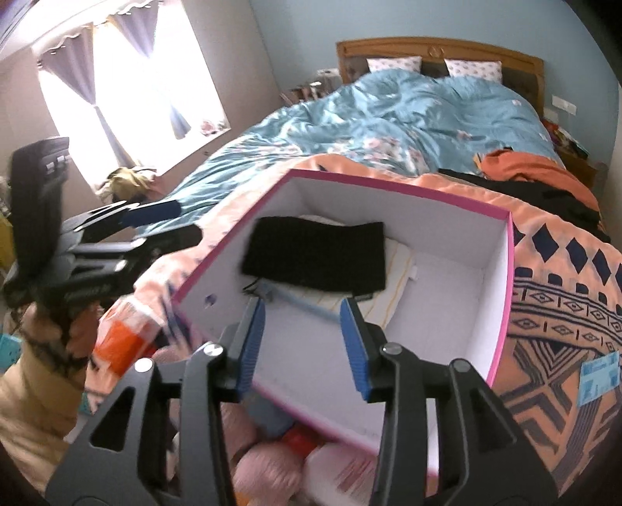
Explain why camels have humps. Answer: Camels store fat in their humps, which they can use for energy when food is scarce.
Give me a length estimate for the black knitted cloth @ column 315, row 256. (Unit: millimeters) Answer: Roughly 171 mm.
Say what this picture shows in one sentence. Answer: Gripper jaws reach towards an open box of folded cloths in a bedroom, while a hand holds a second gripper at the left.
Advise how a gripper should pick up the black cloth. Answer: Pinch a fold and lift gently.
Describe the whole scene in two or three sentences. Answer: A bright bedroom has a wooden-framed bed with rumpled blue bedding and a patterned orange cover. A white box with a pink rim holds a black cloth and a pale striped one, with black and blue gripper jaws reaching towards it. At the left, a hand holds another black gripper, and a sunny window has tied-back curtains.
